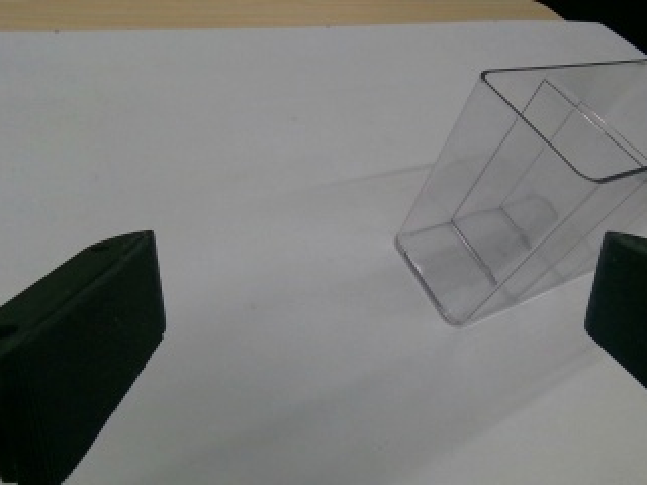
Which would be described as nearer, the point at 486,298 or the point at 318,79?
the point at 486,298

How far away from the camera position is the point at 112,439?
15.5cm

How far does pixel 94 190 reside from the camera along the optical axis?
218mm

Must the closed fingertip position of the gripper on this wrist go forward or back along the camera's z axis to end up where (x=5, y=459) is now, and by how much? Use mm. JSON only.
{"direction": "back", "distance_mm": 56}

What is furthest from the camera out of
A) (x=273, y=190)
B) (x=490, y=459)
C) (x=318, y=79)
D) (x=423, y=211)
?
(x=318, y=79)

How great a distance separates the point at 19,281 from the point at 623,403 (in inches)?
10.90

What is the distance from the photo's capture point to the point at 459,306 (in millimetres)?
205

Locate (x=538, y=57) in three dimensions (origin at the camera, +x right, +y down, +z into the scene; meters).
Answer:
(0.217, -0.186, 0.429)

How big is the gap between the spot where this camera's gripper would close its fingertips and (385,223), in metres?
0.134

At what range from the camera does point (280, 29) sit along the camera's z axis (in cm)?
34.9

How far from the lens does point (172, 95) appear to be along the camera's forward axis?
0.894ft

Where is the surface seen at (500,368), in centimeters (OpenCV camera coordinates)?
(8.3, 6.0, 20.2)

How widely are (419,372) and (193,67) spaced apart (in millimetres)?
239

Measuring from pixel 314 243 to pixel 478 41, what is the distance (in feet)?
1.030

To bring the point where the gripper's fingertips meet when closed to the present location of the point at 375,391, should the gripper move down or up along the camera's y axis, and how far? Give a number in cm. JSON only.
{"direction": "down", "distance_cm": 5.5}

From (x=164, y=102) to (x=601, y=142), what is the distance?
23.8 centimetres

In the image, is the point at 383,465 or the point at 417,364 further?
the point at 417,364

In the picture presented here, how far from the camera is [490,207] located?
0.173m

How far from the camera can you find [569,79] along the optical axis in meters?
0.189

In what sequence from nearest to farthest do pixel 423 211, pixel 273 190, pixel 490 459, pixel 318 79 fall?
pixel 490 459
pixel 423 211
pixel 273 190
pixel 318 79

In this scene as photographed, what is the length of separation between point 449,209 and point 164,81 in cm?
19.7

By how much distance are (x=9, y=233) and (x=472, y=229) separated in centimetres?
19.9

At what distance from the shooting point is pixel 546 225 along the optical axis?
0.509 ft

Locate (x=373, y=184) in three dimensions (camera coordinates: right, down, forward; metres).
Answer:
(0.030, -0.034, 0.261)

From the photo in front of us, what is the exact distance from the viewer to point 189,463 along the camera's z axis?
155 millimetres

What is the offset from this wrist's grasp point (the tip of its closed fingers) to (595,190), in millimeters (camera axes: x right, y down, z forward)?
(72, -24, 24)

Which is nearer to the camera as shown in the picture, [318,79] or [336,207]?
[336,207]
